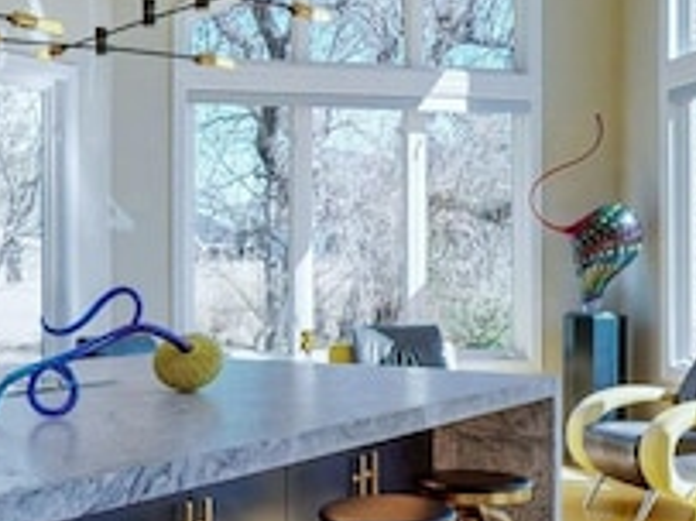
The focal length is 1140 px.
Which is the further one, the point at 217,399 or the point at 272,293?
the point at 272,293

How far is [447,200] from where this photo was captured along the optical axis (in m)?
7.19

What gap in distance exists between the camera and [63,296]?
6.20 m

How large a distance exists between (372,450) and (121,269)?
340cm

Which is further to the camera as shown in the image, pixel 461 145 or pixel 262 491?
pixel 461 145

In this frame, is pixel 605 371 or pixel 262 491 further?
pixel 605 371

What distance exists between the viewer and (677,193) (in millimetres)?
6783

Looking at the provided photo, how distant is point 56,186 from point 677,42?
3.71 m

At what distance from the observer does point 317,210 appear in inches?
276

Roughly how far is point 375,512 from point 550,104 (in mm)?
4605

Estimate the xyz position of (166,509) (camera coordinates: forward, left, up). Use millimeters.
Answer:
(2740, 437, -598)

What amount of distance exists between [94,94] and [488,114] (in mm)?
2422

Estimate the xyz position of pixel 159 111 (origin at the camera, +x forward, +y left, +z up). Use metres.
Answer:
(6.63, 1.10, 0.87)

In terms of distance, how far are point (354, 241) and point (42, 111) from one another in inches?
80.9

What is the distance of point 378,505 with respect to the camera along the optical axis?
3.02 m

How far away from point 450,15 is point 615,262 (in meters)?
1.87

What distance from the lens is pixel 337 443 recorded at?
2500 mm

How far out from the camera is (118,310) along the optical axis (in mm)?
6284

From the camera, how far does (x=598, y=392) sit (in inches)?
249

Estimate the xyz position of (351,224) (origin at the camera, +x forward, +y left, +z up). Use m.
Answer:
(7.10, -0.02, 0.22)

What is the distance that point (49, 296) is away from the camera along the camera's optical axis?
6.18 meters
